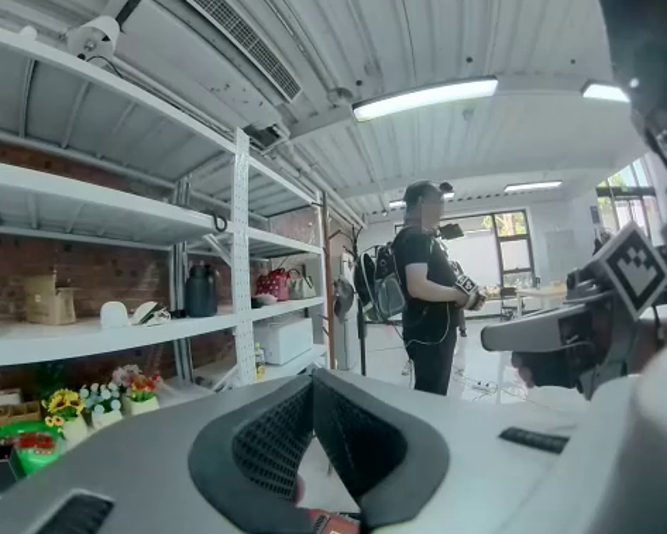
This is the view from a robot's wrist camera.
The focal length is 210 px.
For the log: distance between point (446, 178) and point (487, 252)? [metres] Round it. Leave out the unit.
2.9

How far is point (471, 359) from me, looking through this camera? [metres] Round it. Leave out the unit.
2.5

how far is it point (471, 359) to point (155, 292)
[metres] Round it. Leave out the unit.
3.4

